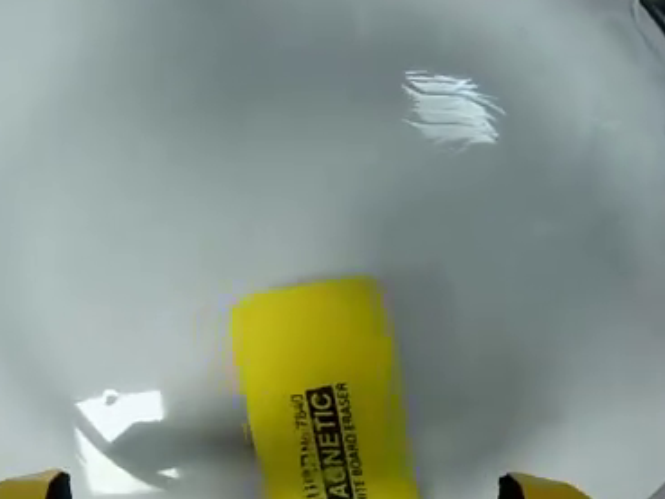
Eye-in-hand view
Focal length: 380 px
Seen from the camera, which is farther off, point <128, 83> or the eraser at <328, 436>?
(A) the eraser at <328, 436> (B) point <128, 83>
B
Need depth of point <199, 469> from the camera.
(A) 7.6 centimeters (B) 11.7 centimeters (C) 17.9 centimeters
B
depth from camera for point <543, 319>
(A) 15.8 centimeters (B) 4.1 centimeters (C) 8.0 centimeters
A
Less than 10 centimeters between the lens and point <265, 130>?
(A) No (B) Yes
A
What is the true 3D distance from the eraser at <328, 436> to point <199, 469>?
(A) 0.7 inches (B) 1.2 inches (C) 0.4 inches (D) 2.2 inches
D
